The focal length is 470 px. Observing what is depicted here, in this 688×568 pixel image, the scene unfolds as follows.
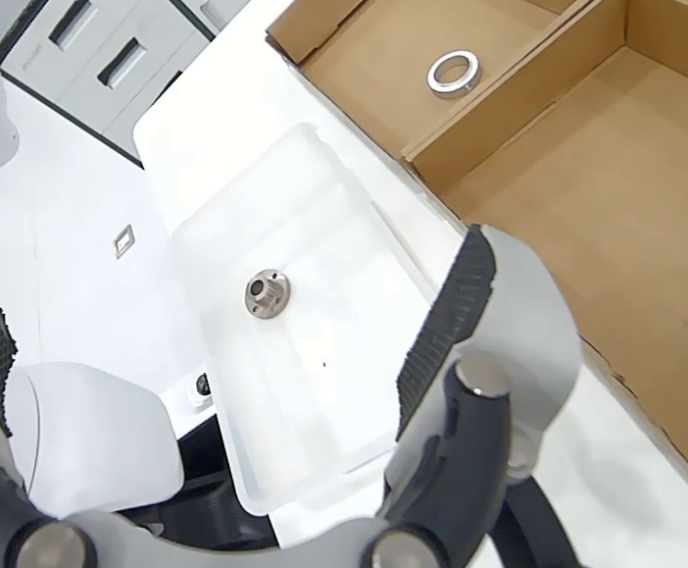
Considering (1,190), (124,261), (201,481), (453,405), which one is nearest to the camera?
(453,405)

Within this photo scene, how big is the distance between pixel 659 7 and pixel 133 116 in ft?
3.48

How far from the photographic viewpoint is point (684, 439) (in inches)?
13.11

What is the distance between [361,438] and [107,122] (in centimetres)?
100.7

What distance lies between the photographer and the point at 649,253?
37.7cm

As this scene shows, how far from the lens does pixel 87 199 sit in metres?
2.45

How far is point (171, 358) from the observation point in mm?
1686

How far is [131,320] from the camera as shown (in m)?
1.89

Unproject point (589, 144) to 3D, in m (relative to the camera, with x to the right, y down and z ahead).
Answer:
(0.198, -0.114, 0.422)

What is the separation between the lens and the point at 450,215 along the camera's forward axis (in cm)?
43.9

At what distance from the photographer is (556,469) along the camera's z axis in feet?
1.18

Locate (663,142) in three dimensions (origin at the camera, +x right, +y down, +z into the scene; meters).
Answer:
(0.241, -0.107, 0.397)

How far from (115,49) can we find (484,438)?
1119mm

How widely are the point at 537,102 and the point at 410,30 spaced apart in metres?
0.20

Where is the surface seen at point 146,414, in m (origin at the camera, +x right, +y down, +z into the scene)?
(-0.245, 0.163, 0.548)

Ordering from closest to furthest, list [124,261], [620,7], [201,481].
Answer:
[620,7] → [201,481] → [124,261]

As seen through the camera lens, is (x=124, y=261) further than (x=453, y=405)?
Yes

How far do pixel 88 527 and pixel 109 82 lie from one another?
45.34 inches

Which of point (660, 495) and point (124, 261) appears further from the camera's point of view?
point (124, 261)

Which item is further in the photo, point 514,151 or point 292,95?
point 292,95

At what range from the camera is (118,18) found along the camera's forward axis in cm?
85.9

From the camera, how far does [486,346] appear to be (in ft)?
0.28

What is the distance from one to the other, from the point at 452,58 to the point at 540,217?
20.2cm
